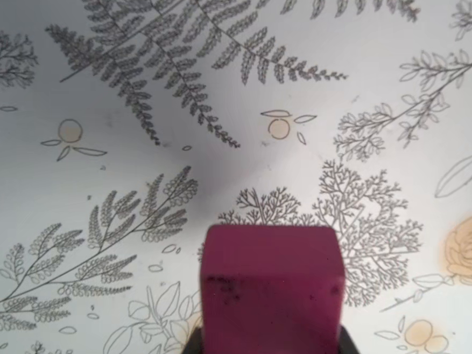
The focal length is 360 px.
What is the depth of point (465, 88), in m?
0.124
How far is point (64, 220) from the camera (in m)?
0.136
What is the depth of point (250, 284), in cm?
7.2
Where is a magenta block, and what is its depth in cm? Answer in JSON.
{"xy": [270, 269], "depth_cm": 7.2}
